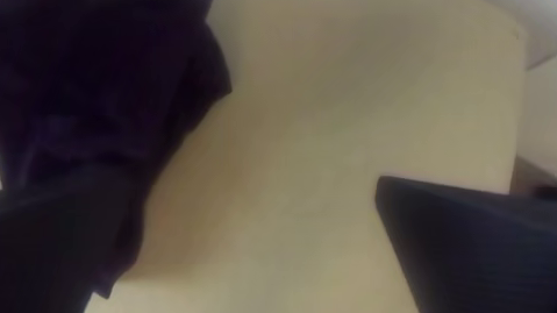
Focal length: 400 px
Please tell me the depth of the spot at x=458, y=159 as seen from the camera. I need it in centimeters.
Around 38.0 cm
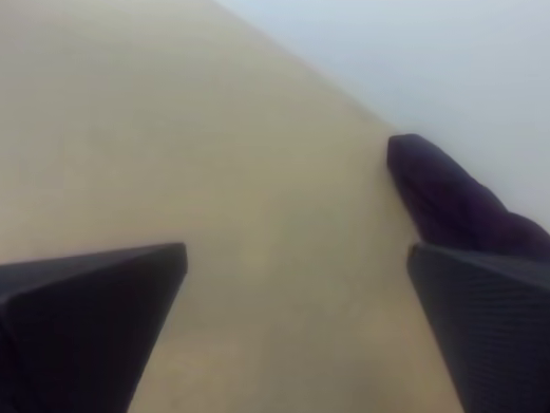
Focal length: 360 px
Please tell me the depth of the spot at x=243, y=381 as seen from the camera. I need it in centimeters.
Around 17.0 cm
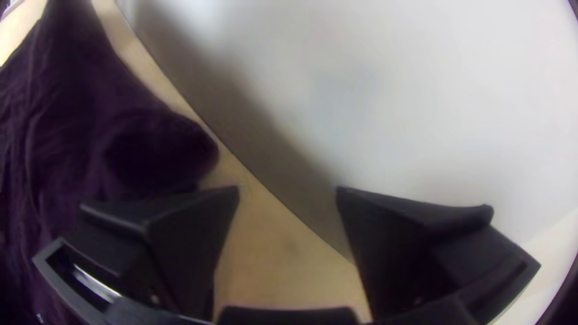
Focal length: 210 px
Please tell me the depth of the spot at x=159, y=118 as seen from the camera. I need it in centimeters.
Around 20.8 cm
